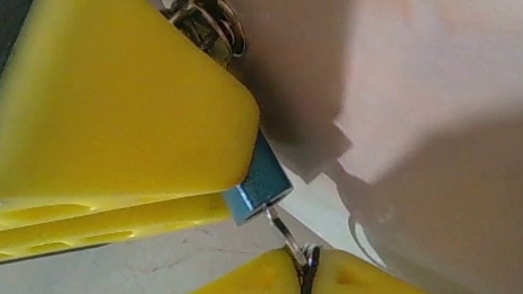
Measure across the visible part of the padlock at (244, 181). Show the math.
True size ≈ 1.1 cm
Edges: (222, 195), (277, 162)
Size in the image = √((277 - 222)² + (195 - 162)²) = 64 px
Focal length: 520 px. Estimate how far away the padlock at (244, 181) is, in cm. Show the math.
Distance from the camera = focal length × true size / size in the image = 520 × 1.1 / 64 = 8.9 cm
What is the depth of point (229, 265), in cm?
21.2
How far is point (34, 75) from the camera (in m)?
0.060
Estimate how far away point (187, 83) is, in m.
0.075
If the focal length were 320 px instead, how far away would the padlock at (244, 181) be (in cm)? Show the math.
Distance from the camera = focal length × true size / size in the image = 320 × 1.1 / 64 = 5.5 cm
